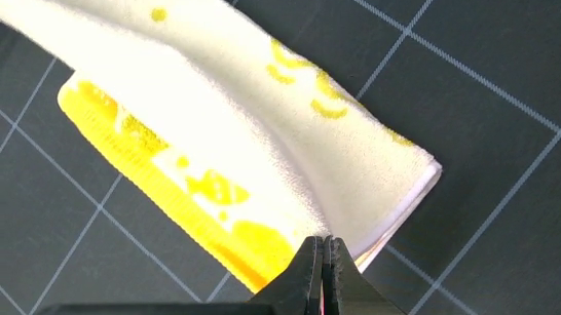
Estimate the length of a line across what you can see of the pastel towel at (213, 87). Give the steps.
Actual span: about 13.3 cm
Edges: (135, 183), (261, 29)
Span in pixels = sqrt((261 - 135)^2 + (183 - 29)^2) = 199 px
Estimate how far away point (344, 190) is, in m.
0.226
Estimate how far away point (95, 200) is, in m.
0.292
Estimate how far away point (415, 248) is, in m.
0.234
